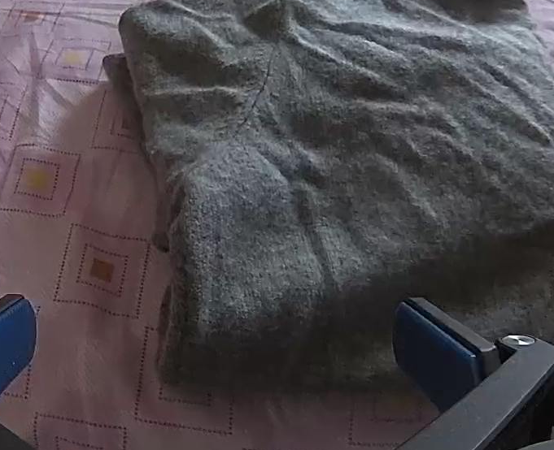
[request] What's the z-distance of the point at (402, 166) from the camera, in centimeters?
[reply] 23.0 cm
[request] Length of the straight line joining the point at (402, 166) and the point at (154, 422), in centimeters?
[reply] 13.2 cm
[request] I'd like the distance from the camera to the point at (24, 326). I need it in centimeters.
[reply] 12.6 cm
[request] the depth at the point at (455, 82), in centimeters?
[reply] 25.7 cm
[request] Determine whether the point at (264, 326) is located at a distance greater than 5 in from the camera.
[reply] yes
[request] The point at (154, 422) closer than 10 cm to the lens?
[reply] no
